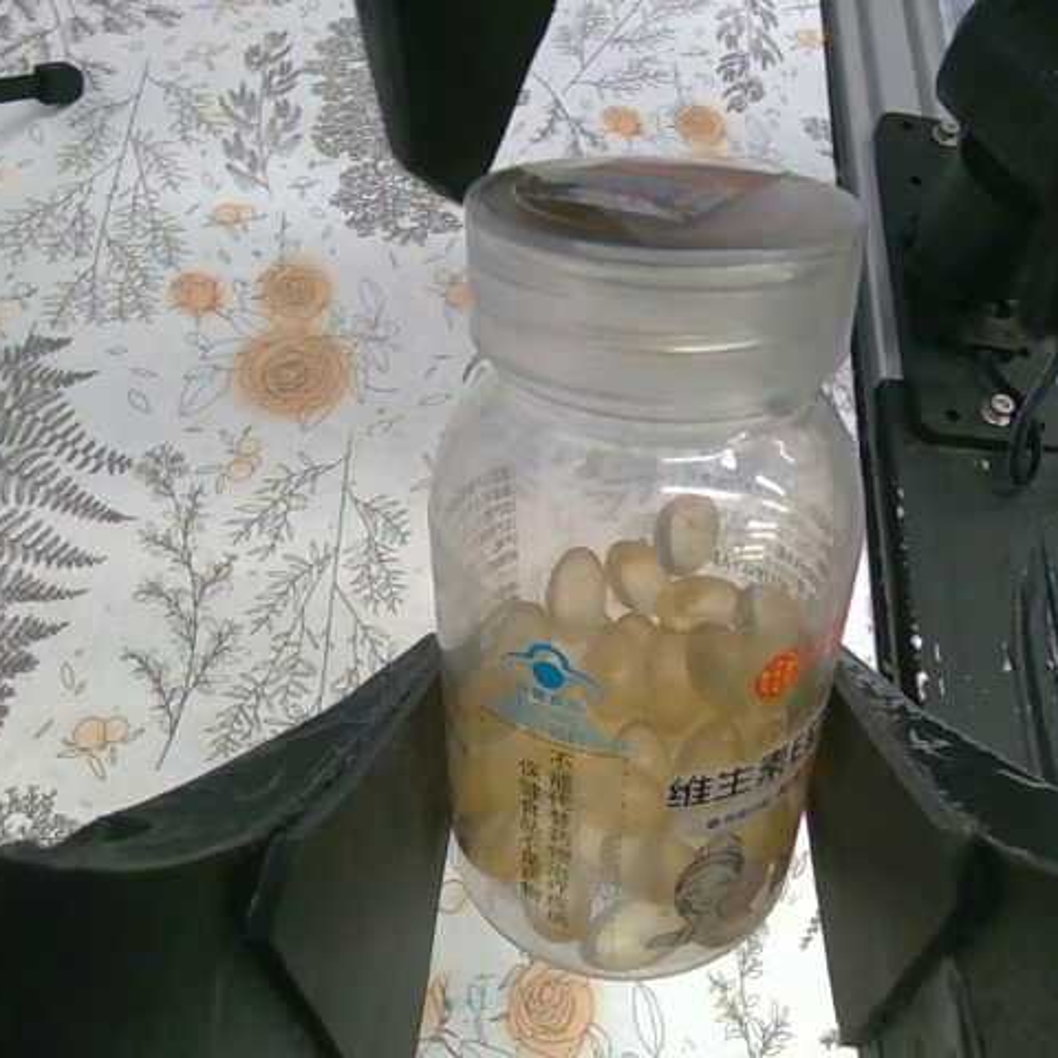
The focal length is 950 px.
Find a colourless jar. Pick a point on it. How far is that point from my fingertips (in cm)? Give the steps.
Where the fingertips would meet: at (629, 658), depth: about 14.9 cm
Colourless jar: at (649, 463), depth: about 8.9 cm
Ahead = object depth - fingertip depth = 8.9 - 14.9 = -6.0 cm
Right of the fingertips: about 0.3 cm
Down from the fingertips: about -2.6 cm
Straight-line distance = sqrt(ahead^2 + right^2 + down^2) = sqrt((-6.0)^2 + 0.3^2 + (-2.6)^2) = 6.5 cm
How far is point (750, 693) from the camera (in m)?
0.100
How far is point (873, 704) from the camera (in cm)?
11.1
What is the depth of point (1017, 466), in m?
0.402
